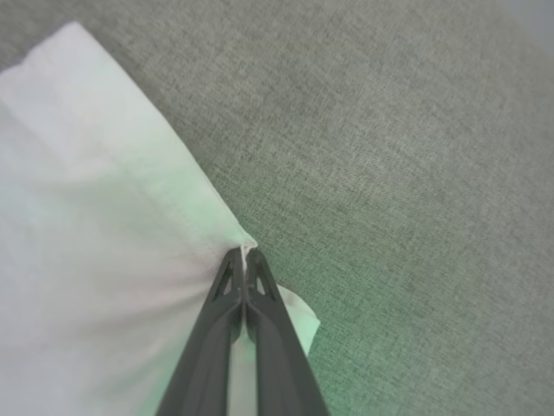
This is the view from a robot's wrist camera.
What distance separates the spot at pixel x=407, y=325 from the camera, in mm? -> 124 millimetres
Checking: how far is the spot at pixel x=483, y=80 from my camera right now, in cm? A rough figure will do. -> 15 centimetres
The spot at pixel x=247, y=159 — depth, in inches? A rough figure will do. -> 4 inches
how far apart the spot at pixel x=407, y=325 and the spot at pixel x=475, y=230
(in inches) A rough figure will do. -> 2 inches
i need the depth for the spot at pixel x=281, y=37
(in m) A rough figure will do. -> 0.10 metres
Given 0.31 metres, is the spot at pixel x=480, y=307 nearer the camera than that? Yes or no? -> yes
